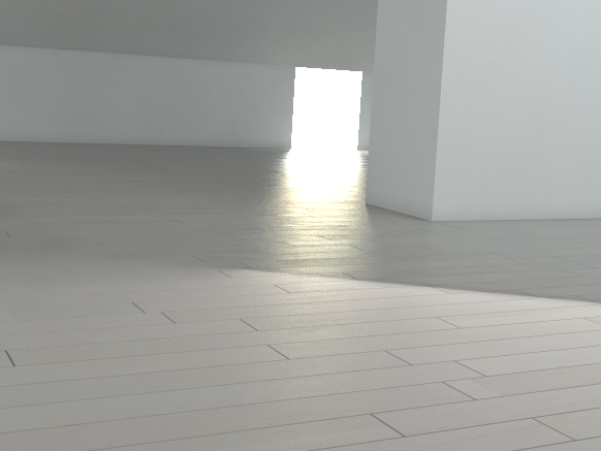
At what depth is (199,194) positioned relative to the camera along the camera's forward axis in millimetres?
5476

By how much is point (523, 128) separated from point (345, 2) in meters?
4.48

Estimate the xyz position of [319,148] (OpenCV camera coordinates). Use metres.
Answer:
(0.49, -2.00, 23.53)

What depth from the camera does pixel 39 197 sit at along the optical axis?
4.93 metres

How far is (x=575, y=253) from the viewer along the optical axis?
13.5 ft

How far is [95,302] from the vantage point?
2.73 m

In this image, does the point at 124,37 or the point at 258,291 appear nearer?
the point at 258,291

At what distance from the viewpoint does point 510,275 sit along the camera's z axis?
3.51m

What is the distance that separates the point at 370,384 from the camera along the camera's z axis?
2.12 metres

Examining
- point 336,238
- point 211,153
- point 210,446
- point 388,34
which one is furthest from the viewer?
point 211,153

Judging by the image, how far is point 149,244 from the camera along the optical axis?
3.74 metres

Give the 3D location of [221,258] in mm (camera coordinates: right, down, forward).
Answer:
(-301, 124, 3518)

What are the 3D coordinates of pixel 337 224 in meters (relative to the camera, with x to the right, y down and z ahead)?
(0.18, -0.01, 4.57)

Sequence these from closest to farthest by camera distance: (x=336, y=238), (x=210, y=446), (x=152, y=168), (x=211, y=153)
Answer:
1. (x=210, y=446)
2. (x=336, y=238)
3. (x=152, y=168)
4. (x=211, y=153)

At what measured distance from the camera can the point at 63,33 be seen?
8.64m

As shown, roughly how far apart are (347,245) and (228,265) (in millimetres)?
761

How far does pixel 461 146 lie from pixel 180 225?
1620 mm

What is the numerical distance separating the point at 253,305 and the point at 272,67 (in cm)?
733

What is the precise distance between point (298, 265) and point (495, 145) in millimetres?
1977

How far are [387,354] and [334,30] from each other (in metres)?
7.56

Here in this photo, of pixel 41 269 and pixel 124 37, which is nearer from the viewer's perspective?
pixel 41 269

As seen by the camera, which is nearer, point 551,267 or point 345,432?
point 345,432

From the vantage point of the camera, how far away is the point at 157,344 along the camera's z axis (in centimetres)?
234
